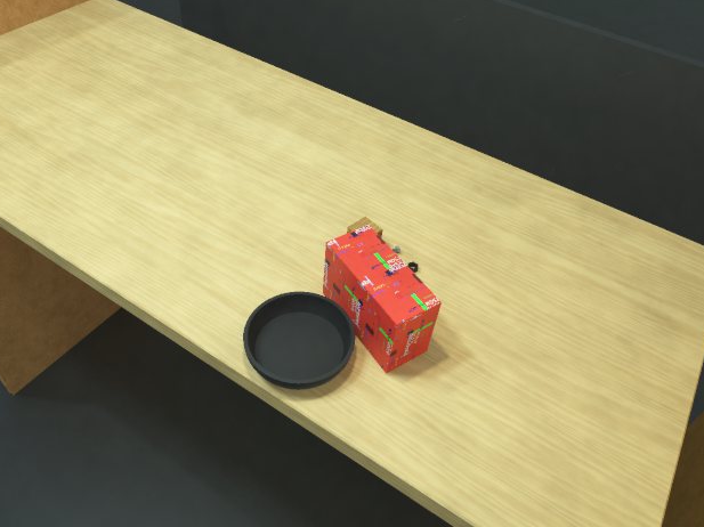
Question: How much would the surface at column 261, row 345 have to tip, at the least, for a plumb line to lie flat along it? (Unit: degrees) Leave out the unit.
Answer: 89

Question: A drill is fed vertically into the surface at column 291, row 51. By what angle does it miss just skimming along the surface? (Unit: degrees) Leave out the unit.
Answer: 0

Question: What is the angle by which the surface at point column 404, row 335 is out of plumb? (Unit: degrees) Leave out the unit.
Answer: 0

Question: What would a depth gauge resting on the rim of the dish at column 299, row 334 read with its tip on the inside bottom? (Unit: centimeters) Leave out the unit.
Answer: 2.4

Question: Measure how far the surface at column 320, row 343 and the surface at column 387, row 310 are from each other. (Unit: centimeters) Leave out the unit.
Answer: 11.1

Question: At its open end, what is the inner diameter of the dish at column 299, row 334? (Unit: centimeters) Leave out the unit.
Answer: 11.4

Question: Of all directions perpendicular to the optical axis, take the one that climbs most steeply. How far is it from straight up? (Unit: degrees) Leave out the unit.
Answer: 47

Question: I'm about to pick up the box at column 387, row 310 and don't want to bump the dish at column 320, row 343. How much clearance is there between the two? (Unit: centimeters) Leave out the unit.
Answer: 0.4

